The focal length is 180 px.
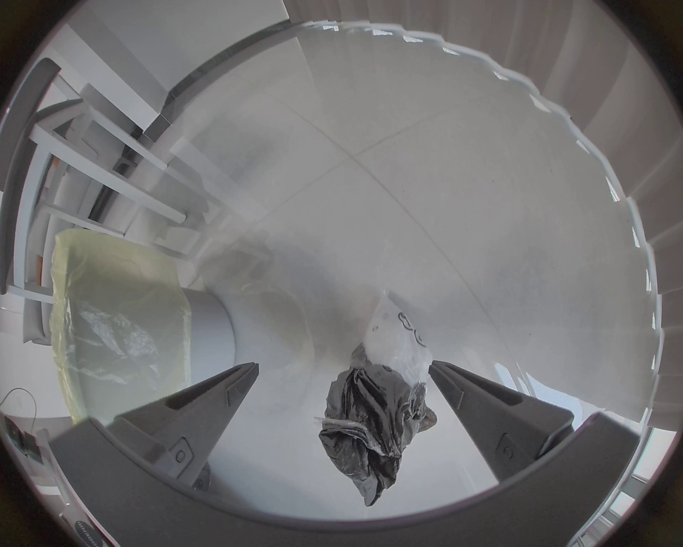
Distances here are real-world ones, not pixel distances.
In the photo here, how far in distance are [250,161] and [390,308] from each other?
16.14 inches

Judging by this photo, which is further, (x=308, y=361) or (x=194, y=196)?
(x=194, y=196)

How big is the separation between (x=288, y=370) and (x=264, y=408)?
86mm

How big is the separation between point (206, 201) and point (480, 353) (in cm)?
58.8

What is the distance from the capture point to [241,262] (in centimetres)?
29.6

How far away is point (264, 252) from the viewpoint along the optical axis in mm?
290

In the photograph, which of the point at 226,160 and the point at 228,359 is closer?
the point at 228,359

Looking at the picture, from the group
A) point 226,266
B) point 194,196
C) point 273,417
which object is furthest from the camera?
point 194,196

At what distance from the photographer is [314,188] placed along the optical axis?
0.968 feet

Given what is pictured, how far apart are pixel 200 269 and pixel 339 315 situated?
11.60 inches

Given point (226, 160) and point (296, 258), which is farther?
point (226, 160)

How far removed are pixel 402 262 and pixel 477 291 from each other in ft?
0.376

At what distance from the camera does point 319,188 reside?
0.294 m

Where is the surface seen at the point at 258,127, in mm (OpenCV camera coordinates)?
(-211, -375, 371)

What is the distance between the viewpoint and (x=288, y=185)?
0.307m

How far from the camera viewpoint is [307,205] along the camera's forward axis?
11.46 inches

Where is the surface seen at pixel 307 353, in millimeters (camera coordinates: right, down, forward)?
(-48, 112, 247)

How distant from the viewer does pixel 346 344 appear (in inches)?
9.43

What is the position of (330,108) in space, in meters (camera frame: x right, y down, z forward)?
(-0.025, -0.382, 0.337)

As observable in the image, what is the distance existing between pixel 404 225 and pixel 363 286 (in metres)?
0.107

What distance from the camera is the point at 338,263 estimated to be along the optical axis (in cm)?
26.3

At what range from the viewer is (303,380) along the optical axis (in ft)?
0.789

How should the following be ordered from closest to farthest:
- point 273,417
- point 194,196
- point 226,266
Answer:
point 273,417, point 226,266, point 194,196
